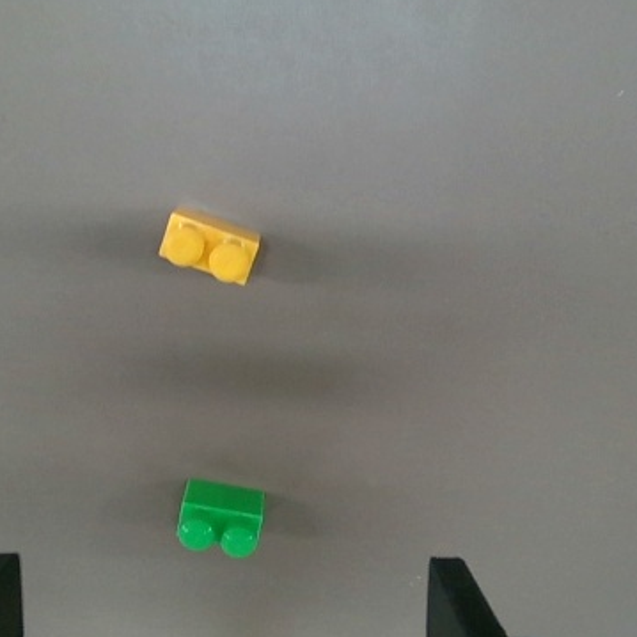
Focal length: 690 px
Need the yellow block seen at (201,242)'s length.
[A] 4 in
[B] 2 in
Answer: [B]
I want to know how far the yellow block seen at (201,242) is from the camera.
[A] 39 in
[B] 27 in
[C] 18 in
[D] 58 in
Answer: [C]
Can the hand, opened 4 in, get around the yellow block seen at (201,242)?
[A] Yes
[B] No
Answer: [A]
